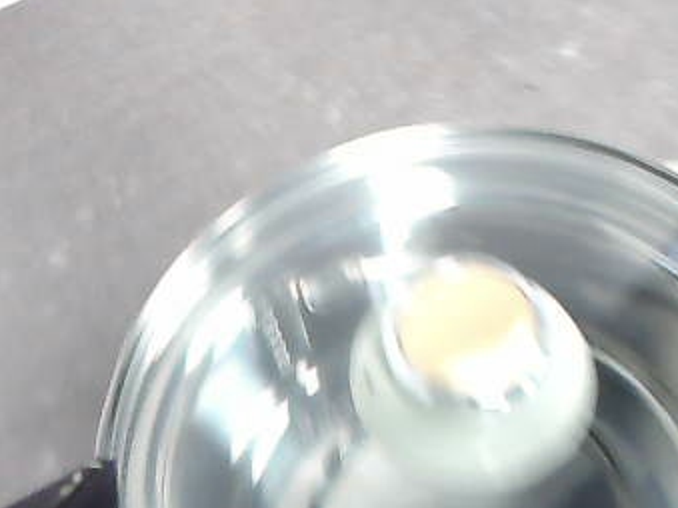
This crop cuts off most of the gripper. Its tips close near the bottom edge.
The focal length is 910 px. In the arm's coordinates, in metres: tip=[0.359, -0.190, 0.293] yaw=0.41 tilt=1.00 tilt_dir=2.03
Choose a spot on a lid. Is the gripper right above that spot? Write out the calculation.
Lid: at (235, 423)
Where the gripper would land: below the picture
Gap right in the picture ≈ -0.085 m
Gap up in the picture ≈ 0.107 m
Picture right, in the arm's axes = (cos(yaw), sin(yaw)) = (cos(0.41), sin(0.41)) = (0.917, 0.399)
Picture up, in the arm's axes = (-sin(yaw), cos(yaw)) = (-0.399, 0.917)
Move = gap right × picture right + gap up × picture up = -0.085 × (0.917, 0.399) + 0.107 × (-0.399, 0.917) = (-0.121, 0.064) m
Goal = tip + move = (0.359, -0.190) + (-0.121, 0.064) = (0.238, -0.126) m
Length of the move = √((-0.121)² + 0.064²) = 0.137 m
Lined up (within 0.02 m)? 0.137 ≥ 0.02, so no
